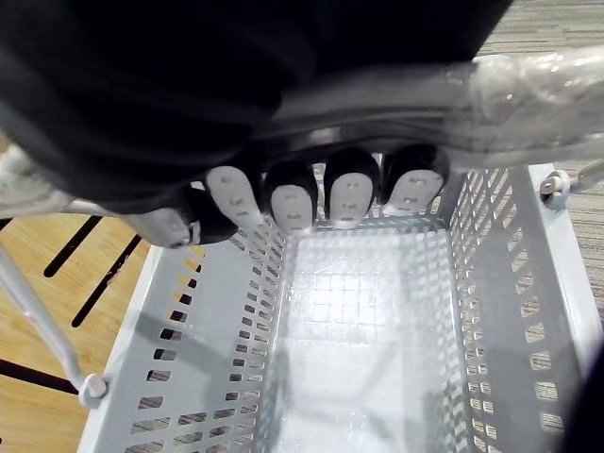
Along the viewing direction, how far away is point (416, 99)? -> 6.3 cm, roughly.
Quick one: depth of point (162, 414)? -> Estimated at 19.6 cm.
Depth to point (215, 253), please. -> The camera is 25.9 cm from point (215, 253).
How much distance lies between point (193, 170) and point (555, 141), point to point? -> approx 8.7 cm
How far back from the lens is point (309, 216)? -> Maybe 9.1 cm.
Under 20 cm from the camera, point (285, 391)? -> No
